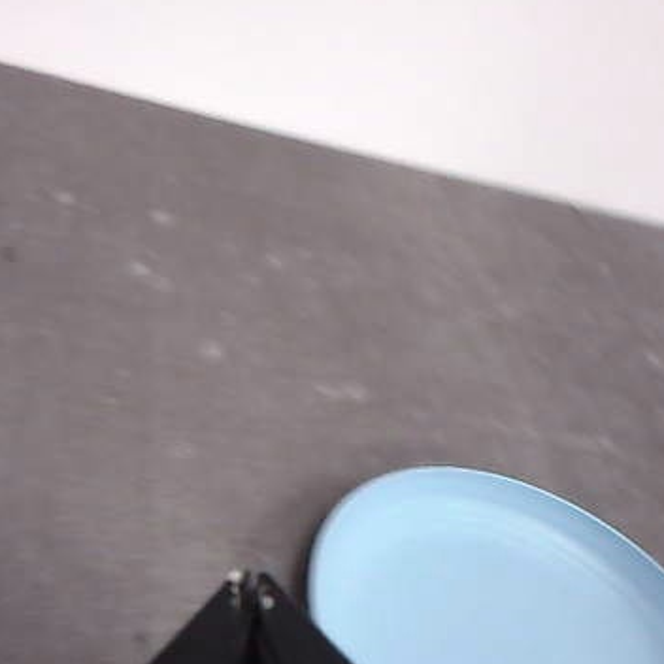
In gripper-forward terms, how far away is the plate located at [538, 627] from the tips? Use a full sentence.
In the gripper's forward direction, the gap from the tips to the plate located at [538, 627] measures 22.0 centimetres.
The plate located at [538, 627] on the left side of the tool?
No.
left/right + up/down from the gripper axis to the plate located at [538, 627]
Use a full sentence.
It's 13.1 centimetres to the right and 15.0 centimetres down in the gripper's frame.
